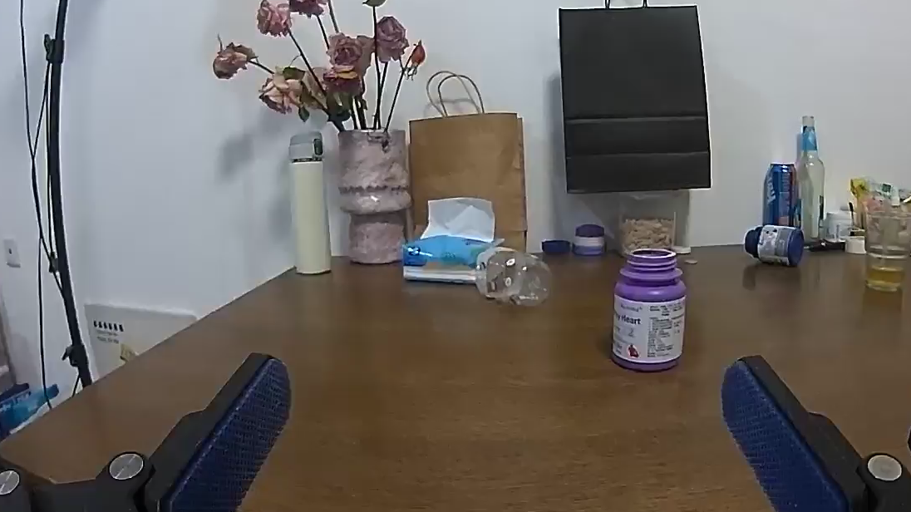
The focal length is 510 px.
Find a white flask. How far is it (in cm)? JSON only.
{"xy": [311, 204], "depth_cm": 81.2}
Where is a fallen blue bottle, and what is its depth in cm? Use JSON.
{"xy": [775, 243], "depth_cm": 79.8}
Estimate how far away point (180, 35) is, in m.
0.969
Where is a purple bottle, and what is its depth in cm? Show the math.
Position in the image: (648, 309)
Edges: (613, 308), (686, 311)
Span in pixels = sqrt((686 - 613)^2 + (311 - 308)^2) = 73 px
Physical span: about 6.3 cm
Distance = focal length * physical span / span in pixels = 510 * 6.3 / 73 = 44.0 cm
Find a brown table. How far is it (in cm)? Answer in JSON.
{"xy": [425, 428], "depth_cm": 33.8}
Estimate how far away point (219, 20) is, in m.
0.966
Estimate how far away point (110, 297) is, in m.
1.038
